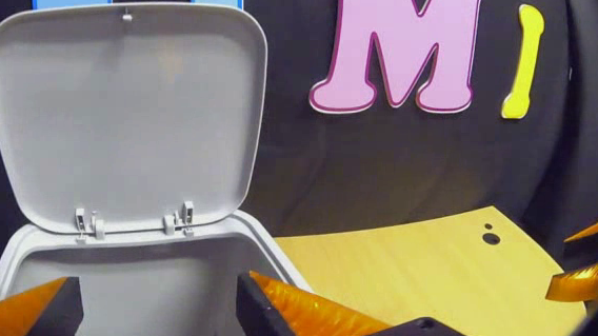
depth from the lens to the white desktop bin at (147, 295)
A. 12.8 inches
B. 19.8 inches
A
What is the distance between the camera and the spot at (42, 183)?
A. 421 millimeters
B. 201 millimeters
B
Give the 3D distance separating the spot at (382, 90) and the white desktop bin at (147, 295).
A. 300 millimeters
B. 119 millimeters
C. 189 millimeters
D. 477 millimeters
D
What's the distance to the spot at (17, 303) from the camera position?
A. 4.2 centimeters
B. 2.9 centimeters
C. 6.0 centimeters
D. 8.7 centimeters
D
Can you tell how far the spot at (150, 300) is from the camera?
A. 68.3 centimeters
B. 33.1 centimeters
B
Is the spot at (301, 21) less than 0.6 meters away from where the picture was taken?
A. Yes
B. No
A
